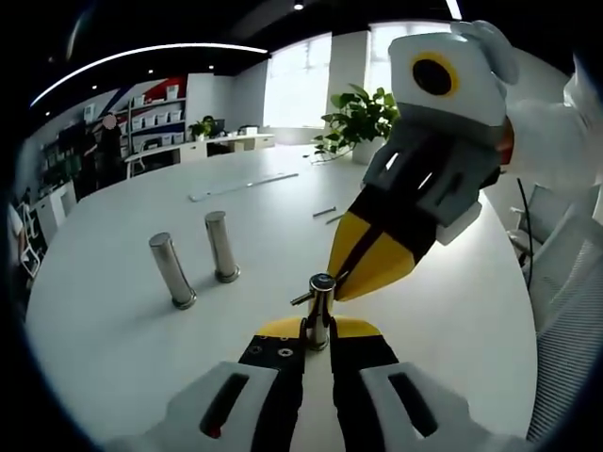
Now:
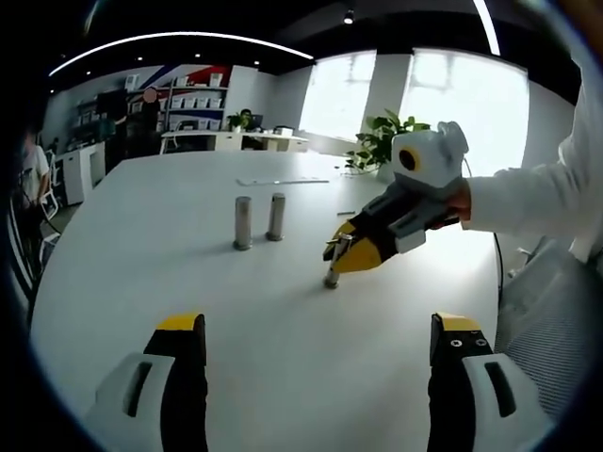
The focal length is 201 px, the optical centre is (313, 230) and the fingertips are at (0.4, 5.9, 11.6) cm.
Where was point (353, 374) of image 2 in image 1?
out of view
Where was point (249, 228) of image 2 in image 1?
[179, 277]
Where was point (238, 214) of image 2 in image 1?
[160, 260]
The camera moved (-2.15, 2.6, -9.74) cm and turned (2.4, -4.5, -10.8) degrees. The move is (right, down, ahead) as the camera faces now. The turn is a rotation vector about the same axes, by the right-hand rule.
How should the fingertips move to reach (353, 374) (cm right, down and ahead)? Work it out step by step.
Same point in image 1: out of view, so can't triangulate
Estimated depth ≈ 12.7 cm
Right of the camera ≈ 3.2 cm
Down from the camera ≈ 11.5 cm
From the fingertips = (right, down, depth) - fingertips = (3.2, 11.5, 12.7) - (0.4, 5.9, 11.6) = (2.8, 5.6, 1.1) cm
If I closed now, would that point be between the fingertips? no
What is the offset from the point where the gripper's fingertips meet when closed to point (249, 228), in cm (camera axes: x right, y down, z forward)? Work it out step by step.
Same point in image 1: (179, 277)
Lens distortion: too large to triangulate
Estimated depth ≈ 23.7 cm
Right of the camera ≈ -7.9 cm
Down from the camera ≈ -0.3 cm
From the fingertips = (right, down, depth) - fingertips = (-7.9, -0.3, 23.7) - (0.4, 5.9, 11.6) = (-8.3, -6.2, 12.1) cm
If I closed now, would that point be between the fingertips? no
